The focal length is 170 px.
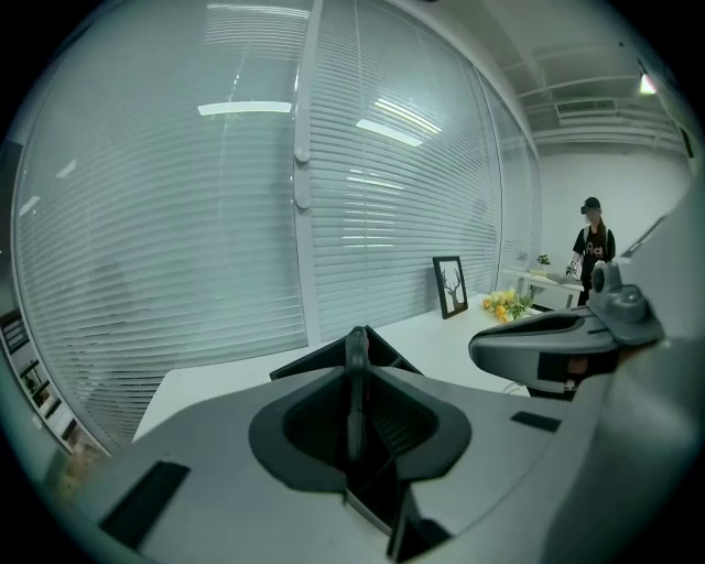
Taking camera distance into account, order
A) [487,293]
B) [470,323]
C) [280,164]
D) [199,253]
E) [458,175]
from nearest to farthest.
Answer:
[199,253] → [280,164] → [470,323] → [458,175] → [487,293]

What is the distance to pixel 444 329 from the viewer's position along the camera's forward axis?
0.456 m

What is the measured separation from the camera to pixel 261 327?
13.73 inches

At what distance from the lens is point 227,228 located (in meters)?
0.278

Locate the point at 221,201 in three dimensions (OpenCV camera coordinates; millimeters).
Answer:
(-263, -165, 260)

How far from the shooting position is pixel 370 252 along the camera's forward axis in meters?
0.437

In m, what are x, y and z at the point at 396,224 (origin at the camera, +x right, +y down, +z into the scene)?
(0.120, -0.171, 0.455)

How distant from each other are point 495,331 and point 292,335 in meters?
0.391

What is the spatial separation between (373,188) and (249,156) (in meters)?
0.302

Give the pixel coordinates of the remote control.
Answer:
[356, 379]

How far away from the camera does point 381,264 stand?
0.461 meters

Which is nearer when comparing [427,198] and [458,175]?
[427,198]

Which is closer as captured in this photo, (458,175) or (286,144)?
(286,144)

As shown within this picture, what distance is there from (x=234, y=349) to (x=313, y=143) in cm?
51.2

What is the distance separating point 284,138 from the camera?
0.914ft

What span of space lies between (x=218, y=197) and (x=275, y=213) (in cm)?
12.3

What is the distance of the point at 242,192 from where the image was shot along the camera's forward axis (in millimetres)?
274

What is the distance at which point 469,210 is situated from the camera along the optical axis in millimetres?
616
